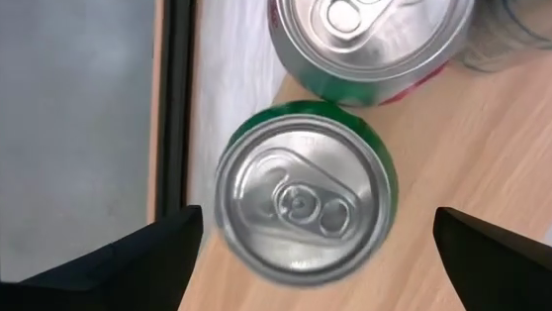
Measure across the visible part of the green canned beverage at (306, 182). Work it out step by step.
Actual size ~ 5.7 cm
Edges: (306, 101), (306, 285)
Apparent size = 285 - 101 = 184 px
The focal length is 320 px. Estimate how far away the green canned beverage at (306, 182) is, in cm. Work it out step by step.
Depth = focal length * actual size / apparent size = 320 * 5.7 / 184 = 9.9 cm
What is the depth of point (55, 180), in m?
1.272
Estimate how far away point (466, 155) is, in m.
0.200
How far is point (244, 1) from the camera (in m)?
0.253
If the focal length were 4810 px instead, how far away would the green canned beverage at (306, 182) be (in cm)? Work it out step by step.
Depth = focal length * actual size / apparent size = 4810 * 5.7 / 184 = 149.0 cm
